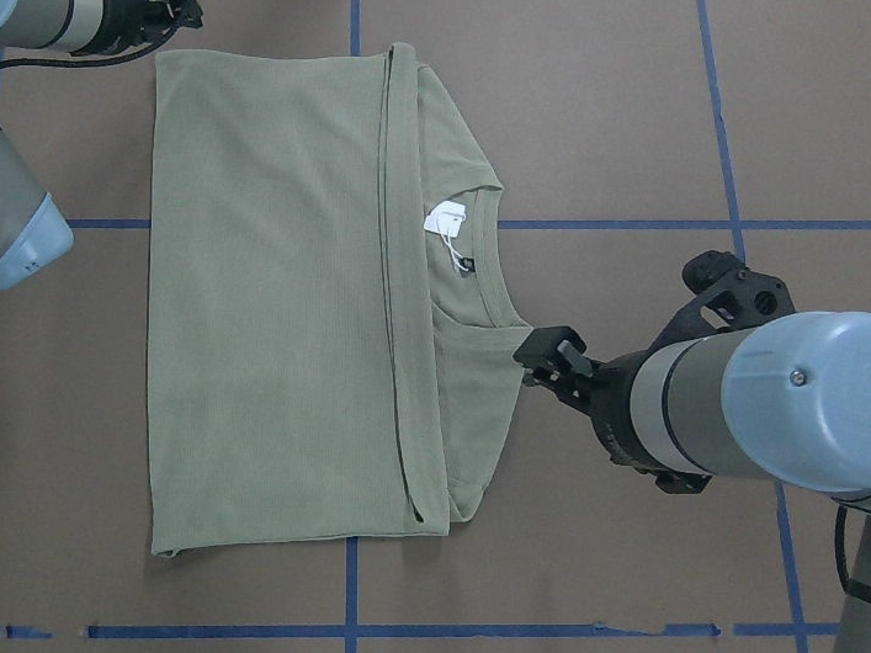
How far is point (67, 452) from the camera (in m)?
0.815
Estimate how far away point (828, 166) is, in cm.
93.1
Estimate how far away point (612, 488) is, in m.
0.802
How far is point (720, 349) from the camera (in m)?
0.421
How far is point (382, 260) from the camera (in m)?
0.875
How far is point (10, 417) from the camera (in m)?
0.824
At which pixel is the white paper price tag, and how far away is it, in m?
(446, 219), 0.897 m
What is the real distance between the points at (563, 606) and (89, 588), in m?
0.422
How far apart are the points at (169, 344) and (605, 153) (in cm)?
50.4
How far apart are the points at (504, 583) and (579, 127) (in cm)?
49.1
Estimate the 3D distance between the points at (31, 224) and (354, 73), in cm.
42.7
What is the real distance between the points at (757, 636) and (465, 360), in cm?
35.6
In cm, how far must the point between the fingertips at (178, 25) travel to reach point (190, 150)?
12.5
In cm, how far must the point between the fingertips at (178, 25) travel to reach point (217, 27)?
12.7
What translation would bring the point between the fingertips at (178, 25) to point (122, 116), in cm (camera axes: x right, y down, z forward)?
-7.8, 7.3, 7.6
